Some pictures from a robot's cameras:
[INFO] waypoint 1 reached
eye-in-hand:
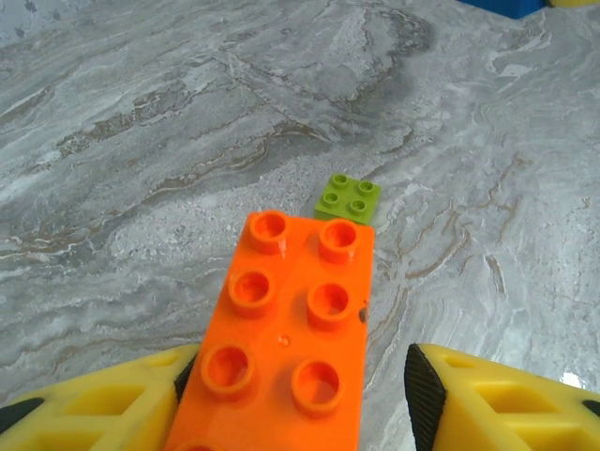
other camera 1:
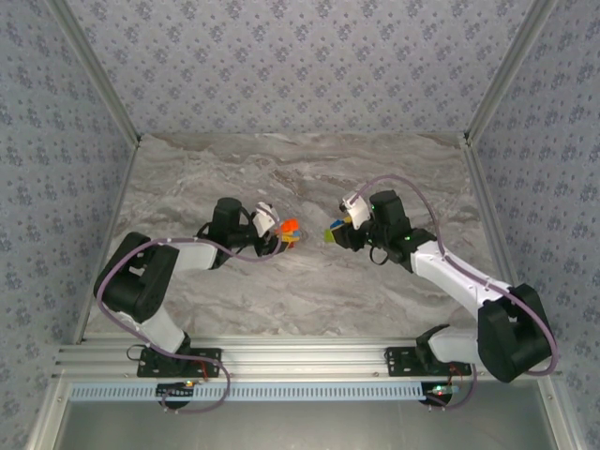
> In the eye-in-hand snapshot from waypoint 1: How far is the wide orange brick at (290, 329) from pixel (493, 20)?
Looks like 18.7 in.
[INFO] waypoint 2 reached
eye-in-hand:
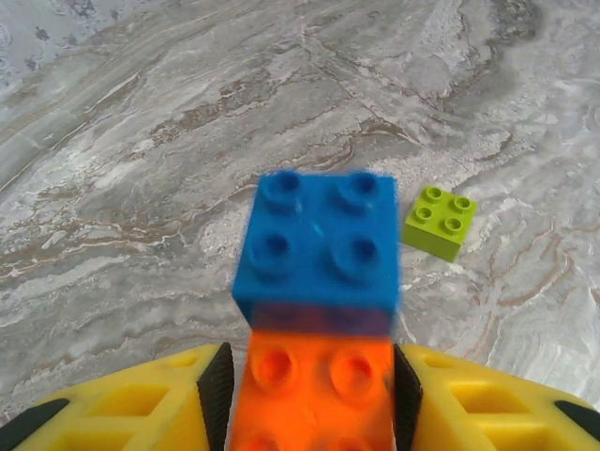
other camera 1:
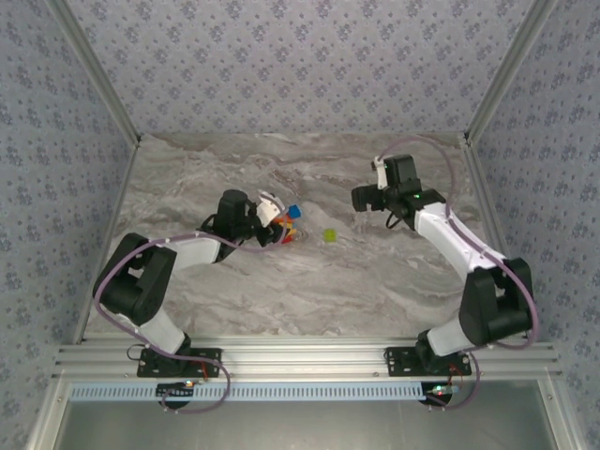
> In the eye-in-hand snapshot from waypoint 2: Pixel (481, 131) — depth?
It's 10.4 in away.
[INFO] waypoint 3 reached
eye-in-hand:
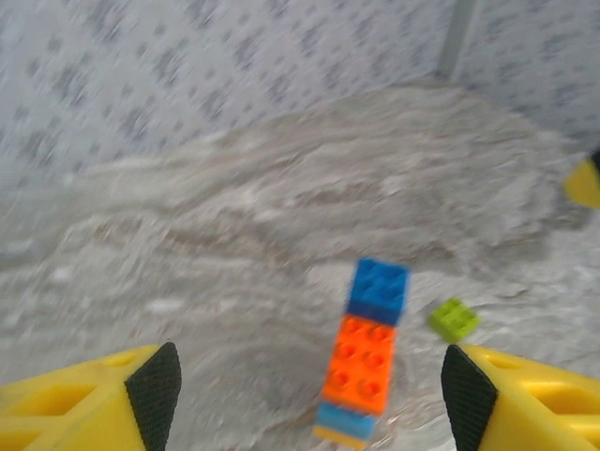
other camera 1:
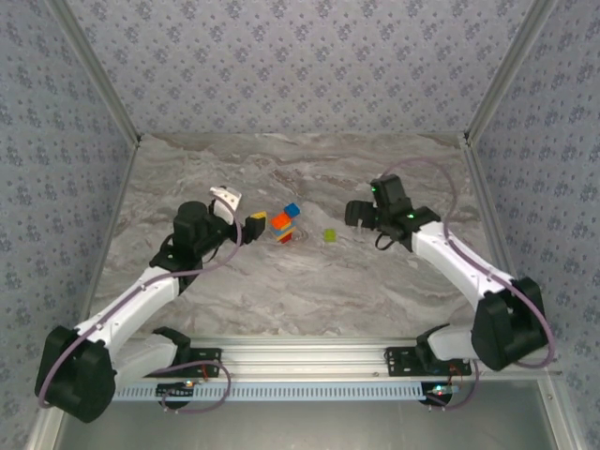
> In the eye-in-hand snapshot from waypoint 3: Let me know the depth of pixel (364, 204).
Maybe 17.9 in.
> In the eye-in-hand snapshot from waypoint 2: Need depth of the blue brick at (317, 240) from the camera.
2.9 in, roughly.
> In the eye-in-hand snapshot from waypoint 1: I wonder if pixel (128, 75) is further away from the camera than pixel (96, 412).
Yes.
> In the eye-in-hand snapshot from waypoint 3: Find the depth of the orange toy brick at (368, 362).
Approximately 7.7 in.
